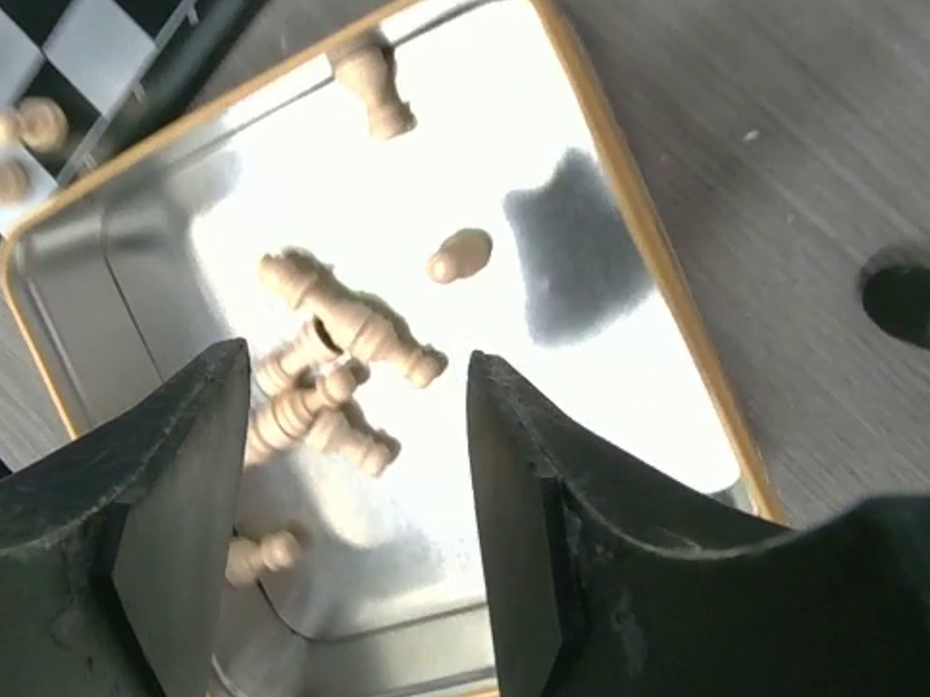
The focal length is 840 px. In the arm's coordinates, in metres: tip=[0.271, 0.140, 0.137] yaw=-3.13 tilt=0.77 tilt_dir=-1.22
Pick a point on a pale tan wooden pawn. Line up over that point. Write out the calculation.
Pale tan wooden pawn: at (463, 253)
Where the gripper would land: (475, 265)
Offset right in the image ≈ -0.004 m
Offset up in the image ≈ 0.003 m
Image right, in the arm's axes = (cos(yaw), sin(yaw)) = (cos(-3.13), sin(-3.13)) = (-1.000, -0.012)
Image up, in the arm's axes = (-sin(yaw), cos(yaw)) = (0.012, -1.000)
Move = offset right × image right + offset up × image up = -0.004 × (-1.000, -0.012) + 0.003 × (0.012, -1.000) = (0.004, -0.003) m
New position = tip + move = (0.271, 0.140) + (0.004, -0.003) = (0.275, 0.137) m
Distance to move = √(0.004² + (-0.003)²) = 0.005 m
Lined up before moving (within 0.02 m)? 0.005 < 0.02, so yes
